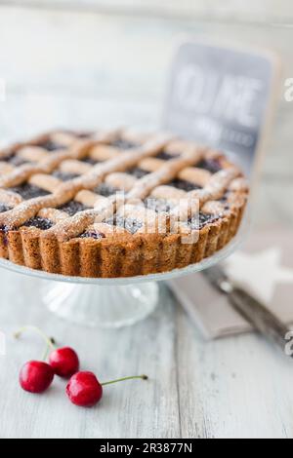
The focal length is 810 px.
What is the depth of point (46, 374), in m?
0.571
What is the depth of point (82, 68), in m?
0.822
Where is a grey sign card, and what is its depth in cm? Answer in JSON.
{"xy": [222, 97], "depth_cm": 78.4}
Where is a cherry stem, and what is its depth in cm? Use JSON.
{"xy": [125, 378], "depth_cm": 58.4}
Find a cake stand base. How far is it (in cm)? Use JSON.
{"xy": [101, 303], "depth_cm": 66.0}
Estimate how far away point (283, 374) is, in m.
0.610
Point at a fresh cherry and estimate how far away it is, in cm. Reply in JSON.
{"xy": [89, 388], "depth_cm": 55.9}
